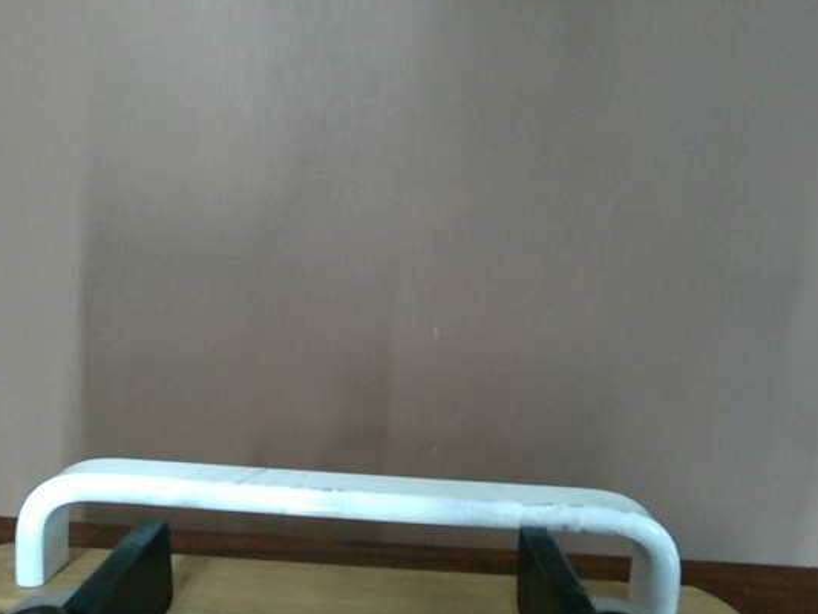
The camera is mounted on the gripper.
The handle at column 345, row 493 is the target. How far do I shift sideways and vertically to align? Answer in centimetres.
Right 0.2 cm; up 2.5 cm.
